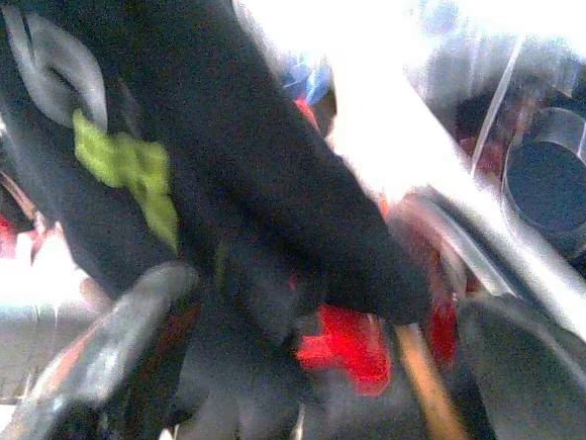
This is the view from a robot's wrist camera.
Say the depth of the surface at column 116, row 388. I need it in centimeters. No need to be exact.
6 cm.
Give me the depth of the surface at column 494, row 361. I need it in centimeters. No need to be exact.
9 cm.
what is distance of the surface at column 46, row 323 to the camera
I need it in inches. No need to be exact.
10 in.
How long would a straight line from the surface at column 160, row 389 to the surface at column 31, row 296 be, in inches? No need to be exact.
9 in.
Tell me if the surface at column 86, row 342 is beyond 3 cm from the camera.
Yes.
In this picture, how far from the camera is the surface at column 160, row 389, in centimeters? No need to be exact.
7 cm.
